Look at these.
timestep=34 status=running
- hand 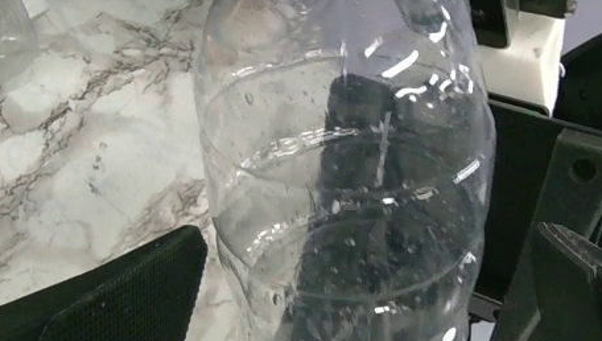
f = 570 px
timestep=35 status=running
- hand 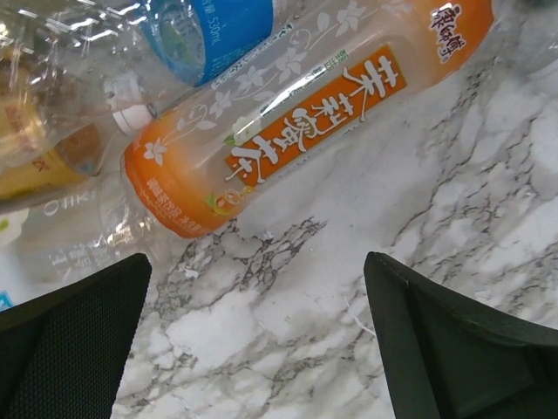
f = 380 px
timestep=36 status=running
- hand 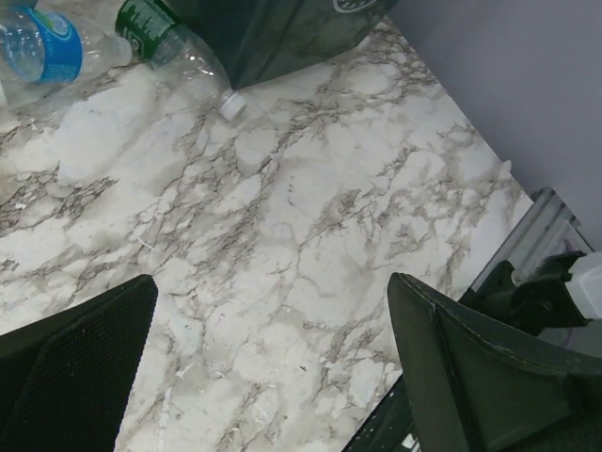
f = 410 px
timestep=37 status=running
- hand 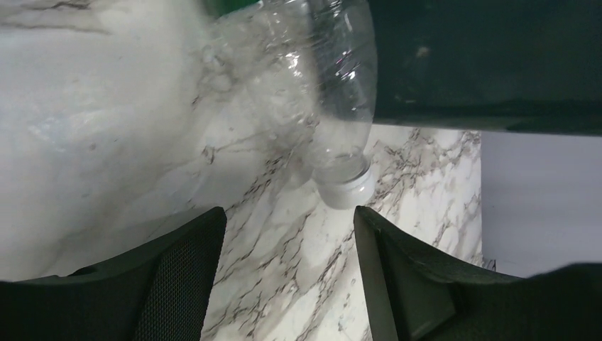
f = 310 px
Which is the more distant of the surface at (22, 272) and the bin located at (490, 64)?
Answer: the bin located at (490, 64)
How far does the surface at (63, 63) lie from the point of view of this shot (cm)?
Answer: 10.4 cm
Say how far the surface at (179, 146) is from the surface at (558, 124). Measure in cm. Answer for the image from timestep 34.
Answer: 39.2 cm
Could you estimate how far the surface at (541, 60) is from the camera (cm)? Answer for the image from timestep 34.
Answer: 19.7 cm
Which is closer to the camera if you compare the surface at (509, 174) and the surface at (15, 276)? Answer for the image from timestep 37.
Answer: the surface at (15, 276)
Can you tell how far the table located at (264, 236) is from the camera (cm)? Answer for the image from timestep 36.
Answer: 48.1 cm
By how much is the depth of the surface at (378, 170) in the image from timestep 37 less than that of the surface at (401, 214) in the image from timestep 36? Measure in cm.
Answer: 31.8 cm
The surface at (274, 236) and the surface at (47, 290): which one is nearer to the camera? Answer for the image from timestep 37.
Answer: the surface at (47, 290)
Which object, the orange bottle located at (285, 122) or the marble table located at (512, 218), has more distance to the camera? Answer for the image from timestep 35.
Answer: the marble table
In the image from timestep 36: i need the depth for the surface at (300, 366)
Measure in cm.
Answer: 44.7 cm
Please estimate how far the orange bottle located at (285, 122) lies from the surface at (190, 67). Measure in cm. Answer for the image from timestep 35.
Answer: 5.0 cm
